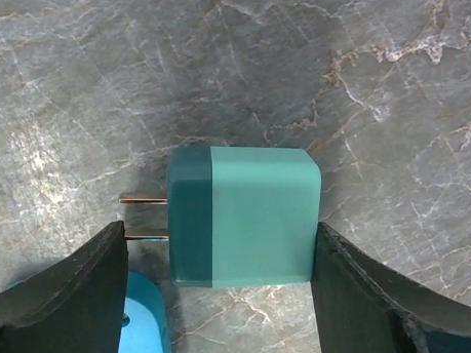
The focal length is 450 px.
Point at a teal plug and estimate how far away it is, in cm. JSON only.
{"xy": [244, 191], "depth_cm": 12.7}
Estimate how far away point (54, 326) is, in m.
0.080
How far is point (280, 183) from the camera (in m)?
0.127
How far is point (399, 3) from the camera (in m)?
0.138
